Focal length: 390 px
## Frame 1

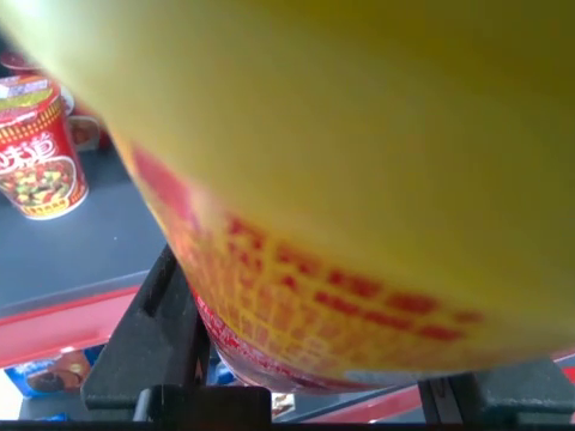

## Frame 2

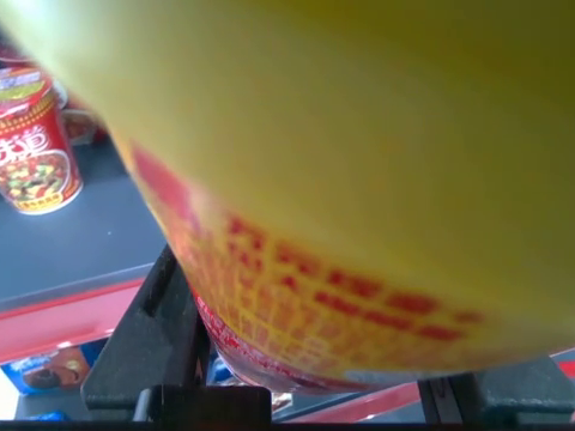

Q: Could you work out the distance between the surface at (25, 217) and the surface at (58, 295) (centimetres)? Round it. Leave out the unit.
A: 10
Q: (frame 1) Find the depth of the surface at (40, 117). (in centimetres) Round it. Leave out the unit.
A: 30
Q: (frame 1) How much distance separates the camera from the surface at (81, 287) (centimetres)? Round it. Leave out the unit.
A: 30
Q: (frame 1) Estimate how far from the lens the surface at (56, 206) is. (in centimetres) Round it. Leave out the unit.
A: 35
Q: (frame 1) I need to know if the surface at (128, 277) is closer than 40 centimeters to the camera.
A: yes
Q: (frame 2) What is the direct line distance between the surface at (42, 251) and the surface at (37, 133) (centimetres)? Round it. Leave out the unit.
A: 10
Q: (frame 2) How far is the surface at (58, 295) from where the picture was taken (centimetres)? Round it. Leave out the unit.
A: 29
